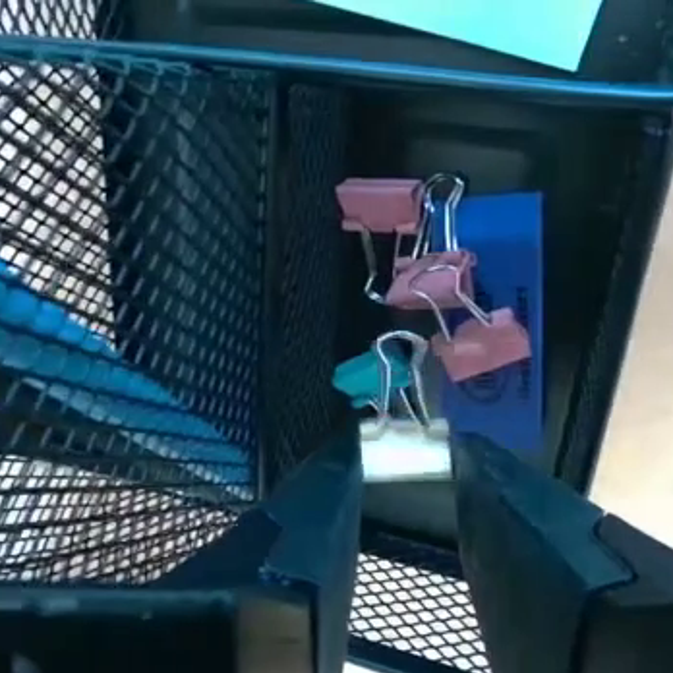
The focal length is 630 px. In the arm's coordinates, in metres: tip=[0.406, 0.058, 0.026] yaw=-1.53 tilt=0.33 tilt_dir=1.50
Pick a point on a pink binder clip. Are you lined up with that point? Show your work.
Pink binder clip: at (488, 345)
Going straight down, the gripper lands at: (424, 408)
Gap right in the image: about 0.013 m
Gap up in the image: about 0.016 m
Image right, in the arm's axes = (cos(yaw), sin(yaw)) = (cos(-1.53), sin(-1.53)) = (0.041, -0.999)
Image up, in the arm's axes = (-sin(yaw), cos(yaw)) = (0.999, 0.041)
Move = gap right * image right + gap up * image up = 0.013 * (0.041, -0.999) + 0.016 * (0.999, 0.041) = (0.017, -0.012) m
New position = tip + move = (0.406, 0.058) + (0.017, -0.012) = (0.423, 0.046) m
Length of the move = sqrt(0.017^2 + (-0.012)^2) = 0.021 m
Lined up (within 0.02 m)? 0.021 >= 0.02, so no
